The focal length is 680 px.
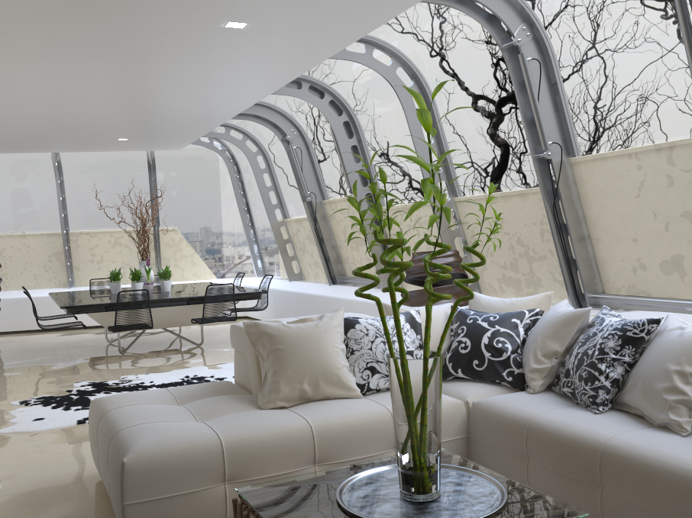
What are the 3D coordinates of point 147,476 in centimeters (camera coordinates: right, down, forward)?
(-88, 96, 296)

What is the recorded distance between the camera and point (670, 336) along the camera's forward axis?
3.16 metres

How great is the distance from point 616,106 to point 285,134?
5.26m

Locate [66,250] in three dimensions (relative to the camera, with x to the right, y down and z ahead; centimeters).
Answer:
(-490, -15, 1174)

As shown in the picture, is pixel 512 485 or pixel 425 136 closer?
pixel 512 485

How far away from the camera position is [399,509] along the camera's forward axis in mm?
2354

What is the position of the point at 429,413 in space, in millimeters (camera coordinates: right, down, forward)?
(296, 550, 2404)

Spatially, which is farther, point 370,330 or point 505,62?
point 505,62

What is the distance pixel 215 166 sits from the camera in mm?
12070

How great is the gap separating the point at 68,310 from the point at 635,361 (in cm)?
630

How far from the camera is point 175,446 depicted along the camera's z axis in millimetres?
3068

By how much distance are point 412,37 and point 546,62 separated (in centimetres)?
139

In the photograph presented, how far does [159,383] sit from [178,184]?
6.00 metres

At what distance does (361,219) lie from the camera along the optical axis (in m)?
2.55

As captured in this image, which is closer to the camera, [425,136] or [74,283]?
[425,136]

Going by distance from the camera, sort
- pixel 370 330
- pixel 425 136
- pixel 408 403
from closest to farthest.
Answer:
pixel 408 403
pixel 370 330
pixel 425 136

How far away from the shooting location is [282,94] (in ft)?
25.0

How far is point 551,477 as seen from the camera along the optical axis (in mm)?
3170

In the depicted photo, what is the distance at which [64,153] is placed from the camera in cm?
1134

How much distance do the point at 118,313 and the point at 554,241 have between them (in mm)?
4742

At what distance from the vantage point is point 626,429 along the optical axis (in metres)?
3.00

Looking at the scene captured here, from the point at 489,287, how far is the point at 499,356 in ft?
9.43

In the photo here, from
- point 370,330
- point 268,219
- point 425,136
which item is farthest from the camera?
point 268,219
